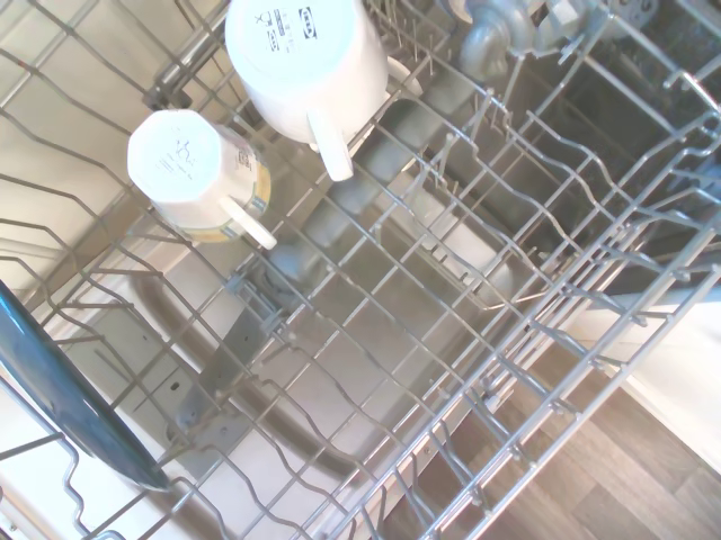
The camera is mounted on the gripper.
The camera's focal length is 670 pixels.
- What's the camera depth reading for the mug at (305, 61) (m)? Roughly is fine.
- The camera sees the mug at (305, 61) at a depth of 0.40 meters.
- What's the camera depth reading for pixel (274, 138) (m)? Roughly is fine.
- The camera sees pixel (274, 138) at a depth of 0.51 meters.
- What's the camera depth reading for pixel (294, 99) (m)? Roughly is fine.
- The camera sees pixel (294, 99) at a depth of 0.41 meters.
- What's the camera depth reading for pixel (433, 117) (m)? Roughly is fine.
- The camera sees pixel (433, 117) at a depth of 0.48 meters.
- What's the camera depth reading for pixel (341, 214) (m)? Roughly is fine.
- The camera sees pixel (341, 214) at a depth of 0.49 meters.
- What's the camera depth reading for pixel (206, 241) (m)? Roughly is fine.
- The camera sees pixel (206, 241) at a depth of 0.47 meters.
